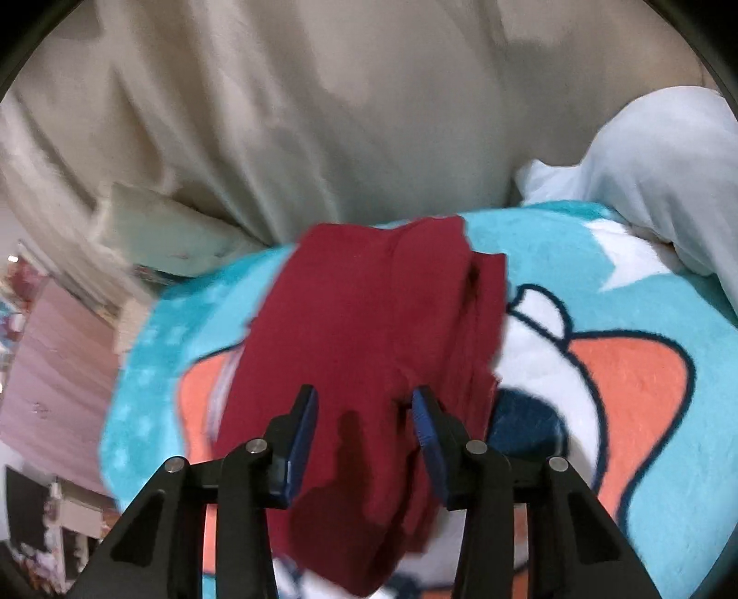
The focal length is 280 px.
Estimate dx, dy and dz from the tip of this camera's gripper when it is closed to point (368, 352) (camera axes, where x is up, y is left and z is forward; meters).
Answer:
(0.018, -0.001, 0.019)

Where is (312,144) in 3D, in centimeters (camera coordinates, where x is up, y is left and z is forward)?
(20.3, 6.1, 28.6)

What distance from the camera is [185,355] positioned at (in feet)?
1.208

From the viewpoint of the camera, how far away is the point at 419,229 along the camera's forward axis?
0.207 m

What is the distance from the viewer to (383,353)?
145 millimetres

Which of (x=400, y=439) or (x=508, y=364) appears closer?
(x=400, y=439)

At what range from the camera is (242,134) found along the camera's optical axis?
282 millimetres

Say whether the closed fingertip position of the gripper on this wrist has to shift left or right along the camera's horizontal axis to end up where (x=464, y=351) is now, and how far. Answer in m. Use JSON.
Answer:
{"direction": "right", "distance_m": 0.054}

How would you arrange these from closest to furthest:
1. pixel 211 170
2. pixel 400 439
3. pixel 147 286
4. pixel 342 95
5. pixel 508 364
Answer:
1. pixel 400 439
2. pixel 508 364
3. pixel 342 95
4. pixel 211 170
5. pixel 147 286

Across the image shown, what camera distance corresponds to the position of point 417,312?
152mm

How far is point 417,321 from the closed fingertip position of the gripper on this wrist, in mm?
48

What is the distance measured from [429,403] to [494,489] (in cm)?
4.2

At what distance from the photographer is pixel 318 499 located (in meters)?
0.103

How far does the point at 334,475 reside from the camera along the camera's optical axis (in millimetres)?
109

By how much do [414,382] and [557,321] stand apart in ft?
0.426

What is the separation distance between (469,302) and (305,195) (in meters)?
0.298

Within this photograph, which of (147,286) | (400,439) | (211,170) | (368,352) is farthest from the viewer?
(147,286)

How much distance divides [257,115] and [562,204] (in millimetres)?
357

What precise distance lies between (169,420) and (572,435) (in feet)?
1.442

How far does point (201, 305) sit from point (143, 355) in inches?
7.88

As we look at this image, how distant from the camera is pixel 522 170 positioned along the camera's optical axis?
0.262 meters

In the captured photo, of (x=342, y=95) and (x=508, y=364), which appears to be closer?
(x=508, y=364)

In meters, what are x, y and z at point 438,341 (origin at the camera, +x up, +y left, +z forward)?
(-0.012, -0.037, 0.138)

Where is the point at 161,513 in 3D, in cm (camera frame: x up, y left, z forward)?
(-4.8, 4.9, 4.3)

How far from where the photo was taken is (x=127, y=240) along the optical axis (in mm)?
329

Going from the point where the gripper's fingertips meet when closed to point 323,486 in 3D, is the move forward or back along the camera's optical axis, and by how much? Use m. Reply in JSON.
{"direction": "back", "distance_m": 0.023}

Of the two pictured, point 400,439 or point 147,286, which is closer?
point 400,439
